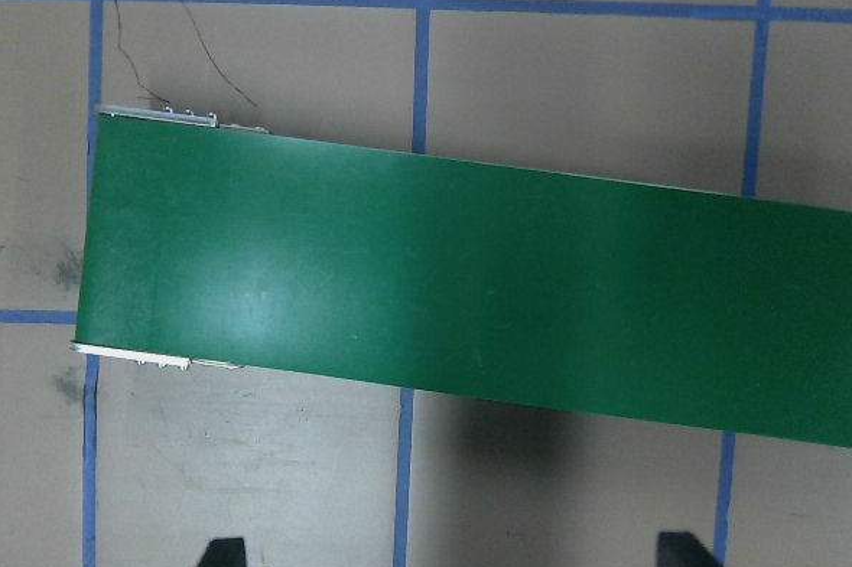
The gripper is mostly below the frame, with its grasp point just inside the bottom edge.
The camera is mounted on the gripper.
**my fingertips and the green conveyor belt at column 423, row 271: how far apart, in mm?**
280 millimeters.

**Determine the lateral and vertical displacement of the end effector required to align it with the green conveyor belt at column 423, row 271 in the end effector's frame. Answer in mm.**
Right 7 millimeters, up 53 millimeters.

